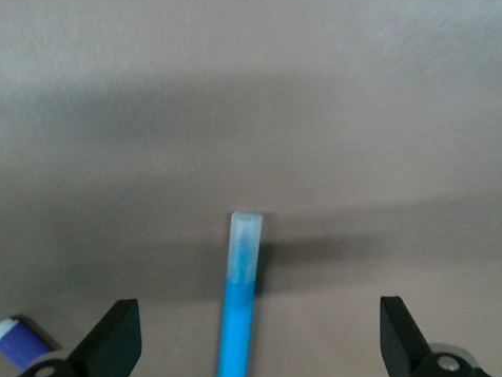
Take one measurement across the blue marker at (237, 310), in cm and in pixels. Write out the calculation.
Physical span ≈ 1.6 cm
Edges: (222, 309), (253, 312)
Span in pixels = sqrt((253 - 222)^2 + (312 - 309)^2) = 31 px
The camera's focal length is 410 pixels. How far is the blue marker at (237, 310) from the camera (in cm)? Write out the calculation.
Depth = focal length * physical span / span in pixels = 410 * 1.6 / 31 = 21.2 cm
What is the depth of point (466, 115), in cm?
19.7
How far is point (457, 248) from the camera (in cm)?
21.3
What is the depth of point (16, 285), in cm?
22.5
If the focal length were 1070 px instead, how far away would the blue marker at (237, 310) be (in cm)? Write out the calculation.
Depth = focal length * physical span / span in pixels = 1070 * 1.6 / 31 = 55.2 cm
